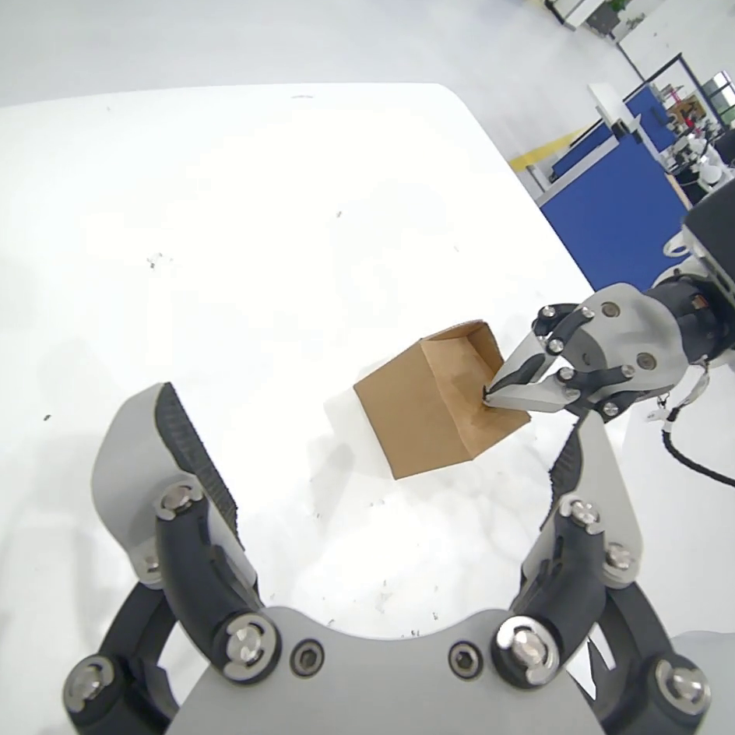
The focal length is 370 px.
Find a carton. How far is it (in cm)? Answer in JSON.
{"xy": [423, 414], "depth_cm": 24.6}
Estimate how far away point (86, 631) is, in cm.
16.0
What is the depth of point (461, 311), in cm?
40.6
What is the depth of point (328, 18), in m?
1.883
